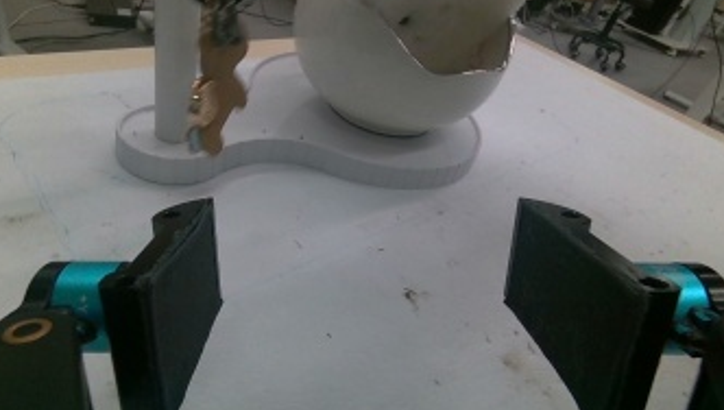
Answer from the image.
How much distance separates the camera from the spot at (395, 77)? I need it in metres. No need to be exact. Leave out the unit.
0.26
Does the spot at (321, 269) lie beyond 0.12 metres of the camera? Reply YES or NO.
YES.
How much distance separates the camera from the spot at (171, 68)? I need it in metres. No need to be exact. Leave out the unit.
0.22
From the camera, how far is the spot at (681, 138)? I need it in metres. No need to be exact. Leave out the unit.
0.51
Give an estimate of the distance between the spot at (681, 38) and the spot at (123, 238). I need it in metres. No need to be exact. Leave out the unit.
4.48
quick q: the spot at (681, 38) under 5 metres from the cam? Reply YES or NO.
YES.
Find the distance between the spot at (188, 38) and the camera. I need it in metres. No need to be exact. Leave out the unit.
0.22
